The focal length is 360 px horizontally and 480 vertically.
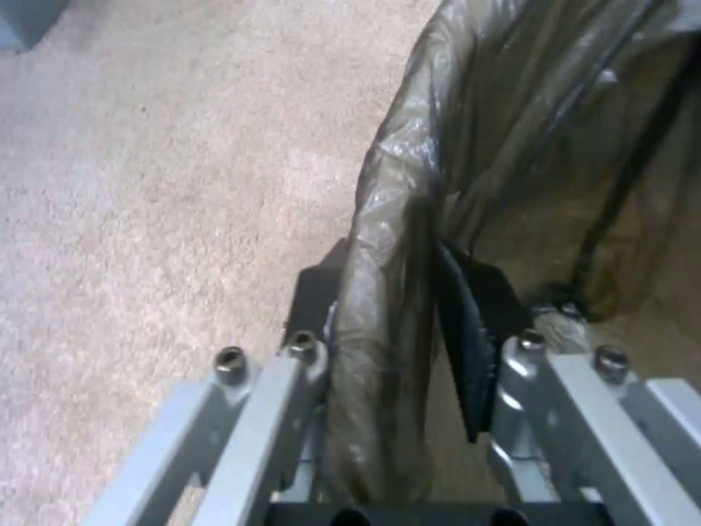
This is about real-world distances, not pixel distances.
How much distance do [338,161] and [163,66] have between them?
22.3 centimetres

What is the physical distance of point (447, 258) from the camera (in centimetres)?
11.6

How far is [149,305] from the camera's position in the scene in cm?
30.7

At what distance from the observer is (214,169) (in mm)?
356

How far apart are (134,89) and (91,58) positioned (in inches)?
2.87

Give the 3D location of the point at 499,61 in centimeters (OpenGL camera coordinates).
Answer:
(5.8, 5.8, -13.9)

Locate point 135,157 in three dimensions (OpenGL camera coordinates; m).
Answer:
(-0.216, 0.079, -0.362)

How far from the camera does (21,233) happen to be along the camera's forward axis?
0.34 m

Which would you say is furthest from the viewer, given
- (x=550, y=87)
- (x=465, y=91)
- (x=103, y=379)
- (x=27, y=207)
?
(x=27, y=207)

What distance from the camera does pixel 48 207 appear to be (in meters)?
0.34

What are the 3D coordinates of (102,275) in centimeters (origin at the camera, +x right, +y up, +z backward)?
(-22.0, -0.8, -31.8)

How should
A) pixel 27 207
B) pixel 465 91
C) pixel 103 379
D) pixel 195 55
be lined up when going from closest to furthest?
pixel 465 91 < pixel 103 379 < pixel 27 207 < pixel 195 55

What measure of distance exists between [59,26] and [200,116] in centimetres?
22.4

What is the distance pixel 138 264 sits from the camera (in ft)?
1.05

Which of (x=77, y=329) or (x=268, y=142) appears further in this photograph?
(x=268, y=142)

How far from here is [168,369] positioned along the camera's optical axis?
11.36 inches

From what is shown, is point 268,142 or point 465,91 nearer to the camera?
point 465,91

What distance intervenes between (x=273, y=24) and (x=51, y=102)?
0.823 feet

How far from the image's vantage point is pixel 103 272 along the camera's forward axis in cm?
31.9

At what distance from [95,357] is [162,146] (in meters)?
0.17

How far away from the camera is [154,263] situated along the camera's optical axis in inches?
12.63

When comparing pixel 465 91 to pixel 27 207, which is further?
pixel 27 207

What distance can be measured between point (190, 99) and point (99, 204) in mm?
121
